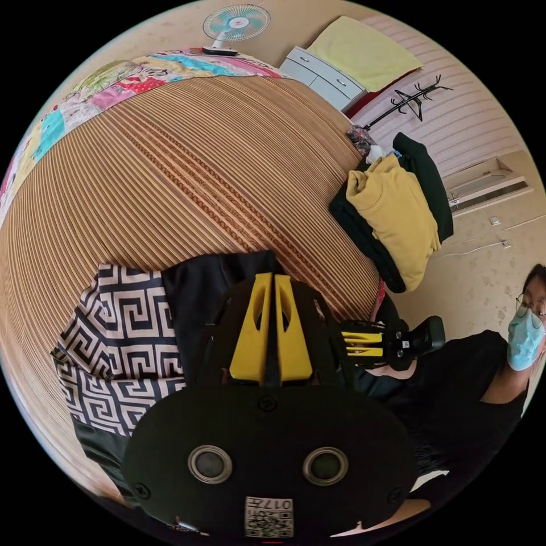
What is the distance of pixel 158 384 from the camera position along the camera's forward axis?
140 mm

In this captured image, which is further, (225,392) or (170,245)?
(170,245)

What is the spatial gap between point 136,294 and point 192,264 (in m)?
0.08

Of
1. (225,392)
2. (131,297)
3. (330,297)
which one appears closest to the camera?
(225,392)

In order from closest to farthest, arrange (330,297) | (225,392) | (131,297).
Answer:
(225,392) → (131,297) → (330,297)

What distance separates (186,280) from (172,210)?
3.80 inches

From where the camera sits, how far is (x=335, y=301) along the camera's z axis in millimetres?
287

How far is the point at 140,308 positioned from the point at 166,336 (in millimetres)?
47

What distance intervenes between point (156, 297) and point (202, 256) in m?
0.08

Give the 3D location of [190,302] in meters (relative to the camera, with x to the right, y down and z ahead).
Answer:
(-0.104, 0.029, 0.180)

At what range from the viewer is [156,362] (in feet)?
0.49

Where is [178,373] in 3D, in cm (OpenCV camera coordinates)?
(-12.0, 11.7, 15.9)

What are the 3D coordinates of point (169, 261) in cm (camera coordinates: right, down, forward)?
(-13.4, -2.1, 17.8)

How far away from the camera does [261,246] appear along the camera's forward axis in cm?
23.1

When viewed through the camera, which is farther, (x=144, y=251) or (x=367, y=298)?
(x=367, y=298)

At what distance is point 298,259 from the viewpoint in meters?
0.25

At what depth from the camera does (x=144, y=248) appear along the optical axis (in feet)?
0.54

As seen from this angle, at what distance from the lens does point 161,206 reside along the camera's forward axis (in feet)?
0.56

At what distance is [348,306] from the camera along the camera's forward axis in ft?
0.99

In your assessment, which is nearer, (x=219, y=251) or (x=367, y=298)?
(x=219, y=251)

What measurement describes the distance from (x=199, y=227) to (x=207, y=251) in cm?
3.4

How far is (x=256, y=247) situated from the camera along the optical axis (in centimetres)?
22.7

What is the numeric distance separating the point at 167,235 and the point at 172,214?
3.0 centimetres
